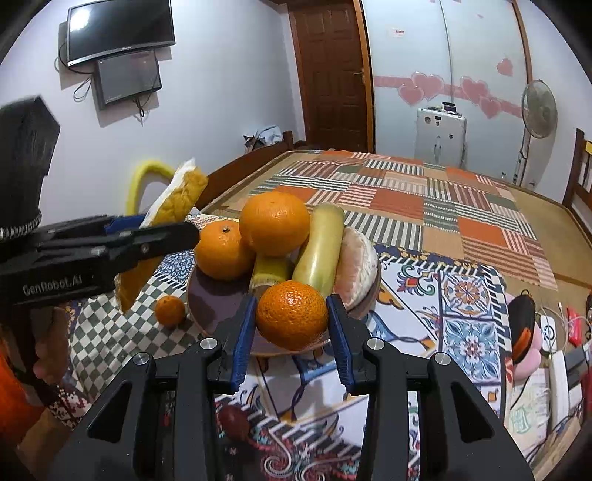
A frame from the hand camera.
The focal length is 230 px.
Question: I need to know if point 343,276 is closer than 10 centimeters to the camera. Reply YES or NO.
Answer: NO

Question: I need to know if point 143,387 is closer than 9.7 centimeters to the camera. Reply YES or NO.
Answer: YES

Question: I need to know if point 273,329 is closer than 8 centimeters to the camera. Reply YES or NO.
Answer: NO

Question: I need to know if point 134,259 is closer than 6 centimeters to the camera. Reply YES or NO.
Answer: NO

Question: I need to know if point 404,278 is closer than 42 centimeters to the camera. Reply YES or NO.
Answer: YES

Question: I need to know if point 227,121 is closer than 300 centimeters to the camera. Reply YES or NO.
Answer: YES

